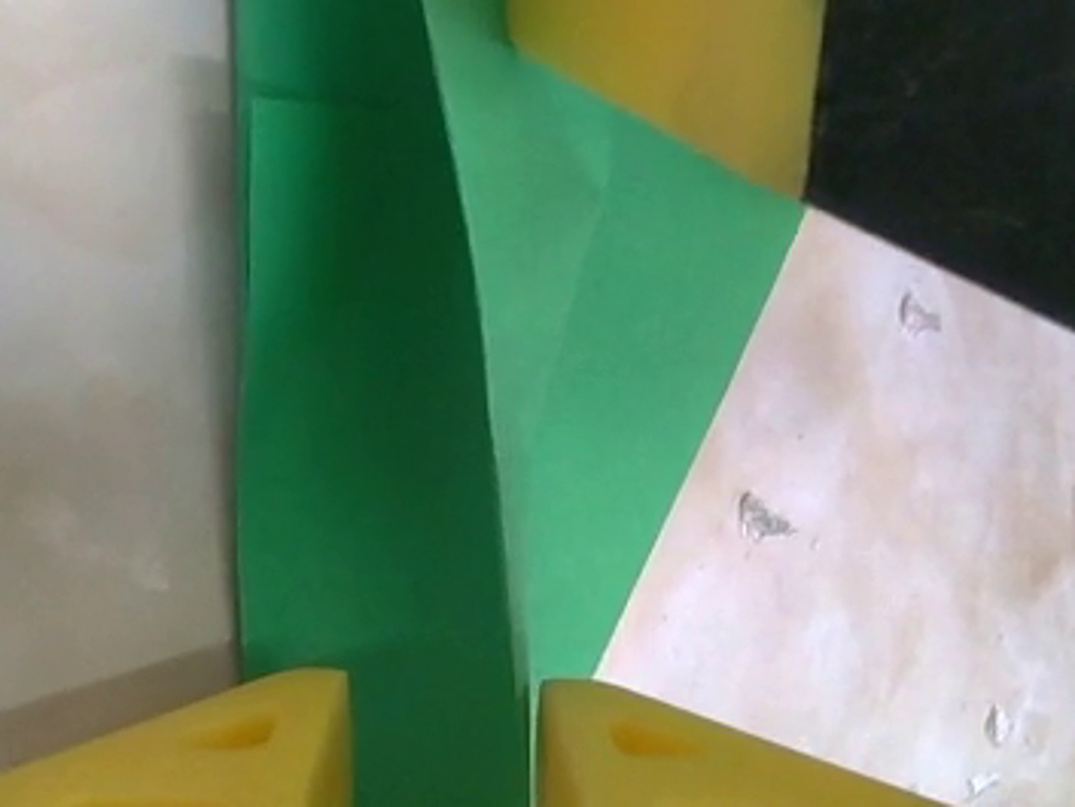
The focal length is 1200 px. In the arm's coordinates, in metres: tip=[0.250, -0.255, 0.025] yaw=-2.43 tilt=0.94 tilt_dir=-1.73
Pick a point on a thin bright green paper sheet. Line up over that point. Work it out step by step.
Thin bright green paper sheet: pixel (574, 275)
Where the gripper would land: (354, 706)
Error right in the picture: about 0.030 m
Error up in the picture: about 0.040 m
Picture right, in the arm's axes = (cos(yaw), sin(yaw)) = (cos(-2.43), sin(-2.43)) = (-0.757, -0.653)
Picture up, in the arm's axes = (-sin(yaw), cos(yaw)) = (0.653, -0.757)
Move = error right * picture right + error up * picture up = 0.030 * (-0.757, -0.653) + 0.040 * (0.653, -0.757) = (0.003, -0.050) m
Target = tip + move = (0.250, -0.255) + (0.003, -0.050) = (0.253, -0.305) m
Length of the move = sqrt(0.003^2 + (-0.050)^2) = 0.050 m
Lined up before the move (within 0.02 m)? 0.050 >= 0.02, so no
